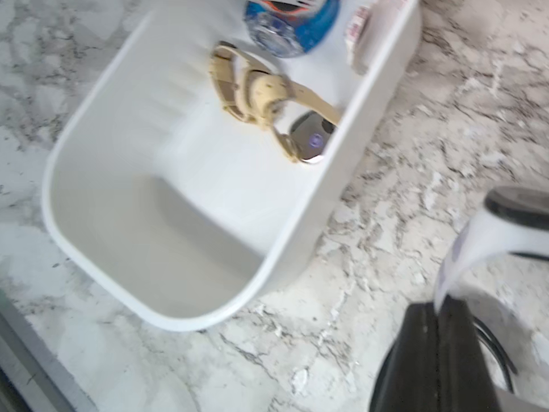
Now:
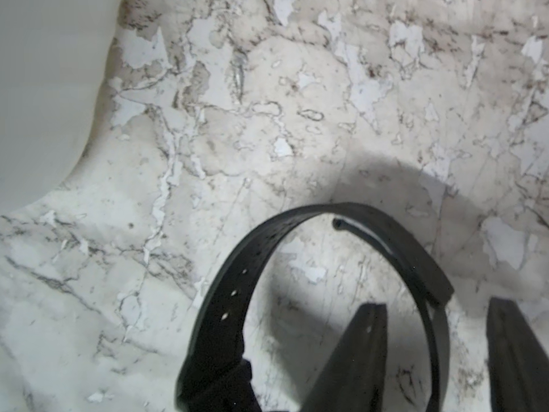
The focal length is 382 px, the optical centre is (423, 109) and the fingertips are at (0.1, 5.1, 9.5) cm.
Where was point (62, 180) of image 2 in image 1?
[286, 284]
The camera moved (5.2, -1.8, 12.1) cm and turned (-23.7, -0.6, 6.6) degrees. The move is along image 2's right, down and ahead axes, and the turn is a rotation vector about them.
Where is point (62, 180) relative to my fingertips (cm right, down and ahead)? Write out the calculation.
In image 1: (286, 284)
Lens distortion: small
Corrected for the turn = (286, 284) rotated by (23.7, 0.6, -6.6) degrees = (314, 128)
Disparity in x = 314 − 62 = 252 px
Pixels from centre = 314 − 423 = -109 px
Depth = (focal length × move right − pixels from centre × move ahead) / disparity = (382 × 5.2 − (-109) × 12.1) / 252 = (1986.4 − (-1318.9)) / 252 = 3305.3 / 252 = 13.1 cm
Right of the camera = (x − centre x) × depth / focal length = (62 − 423) × 13.1 / 382 = -12.4 cm
Down from the camera = (y − centre y) × depth / focal length = (180 − 109) × 13.1 / 382 = 2.4 cm
From the fingertips = (right, down, depth) − fingertips = (-12.4, 2.4, 13.1) − (0.1, 5.1, 9.5) = (-12.5, -2.7, 3.6) cm
Between the fingers? no
